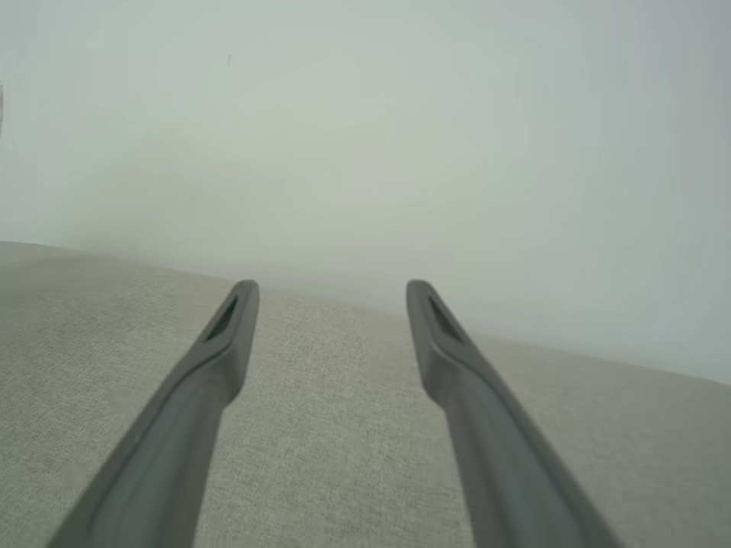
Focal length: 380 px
In the depth comparison of the spot at (188, 330) and the spot at (481, 482), the closer one is the spot at (481, 482).
In the depth comparison of the spot at (36, 348) and the spot at (98, 64), the closer one is the spot at (36, 348).
In the depth comparison of the spot at (660, 79) and the spot at (27, 343), the closer one is the spot at (27, 343).
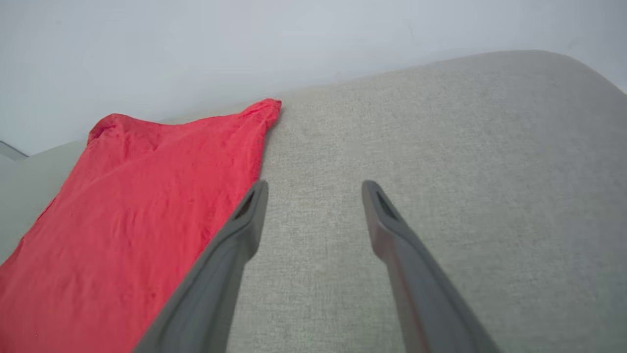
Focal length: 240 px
In the depth comparison of the spot at (251, 318) and the spot at (382, 50), the closer one is the spot at (251, 318).
In the depth comparison of the spot at (251, 148) and the spot at (467, 26), the closer one is the spot at (251, 148).
